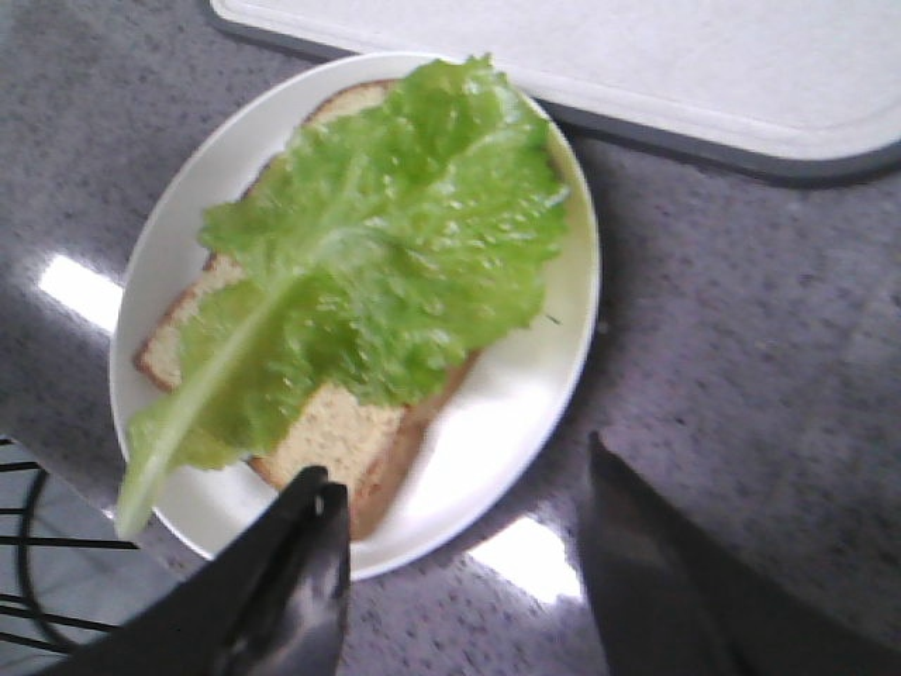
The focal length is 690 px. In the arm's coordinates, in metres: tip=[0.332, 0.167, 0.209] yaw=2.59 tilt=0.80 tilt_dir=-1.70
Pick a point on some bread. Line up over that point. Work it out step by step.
Bread: at (368, 444)
Where the gripper would land: (591, 537)
Gap right in the image ≈ -0.060 m
Gap up in the image ≈ 0.027 m
Image right, in the arm's axes = (cos(yaw), sin(yaw)) = (cos(2.59), sin(2.59)) = (-0.852, 0.524)
Image up, in the arm's axes = (-sin(yaw), cos(yaw)) = (-0.524, -0.852)
Move = gap right × image right + gap up × image up = -0.060 × (-0.852, 0.524) + 0.027 × (-0.524, -0.852) = (0.037, -0.054) m
New position = tip + move = (0.332, 0.167) + (0.037, -0.054) = (0.369, 0.113) m
Distance to move = √(0.037² + (-0.054)²) = 0.065 m
Lined up already (within 0.02 m)? 0.065 ≥ 0.02, so no
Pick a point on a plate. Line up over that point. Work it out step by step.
Plate: at (501, 416)
Where the gripper would land: (591, 537)
Gap right in the image ≈ -0.023 m
Gap up in the image ≈ 0.035 m
Image right, in the arm's axes = (cos(yaw), sin(yaw)) = (cos(2.59), sin(2.59)) = (-0.852, 0.524)
Image up, in the arm's axes = (-sin(yaw), cos(yaw)) = (-0.524, -0.852)
Move = gap right × image right + gap up × image up = -0.023 × (-0.852, 0.524) + 0.035 × (-0.524, -0.852) = (0.001, -0.042) m
New position = tip + move = (0.332, 0.167) + (0.001, -0.042) = (0.333, 0.125) m
Distance to move = √(0.001² + (-0.042)²) = 0.042 m
Lined up already (within 0.02 m)? 0.042 ≥ 0.02, so no
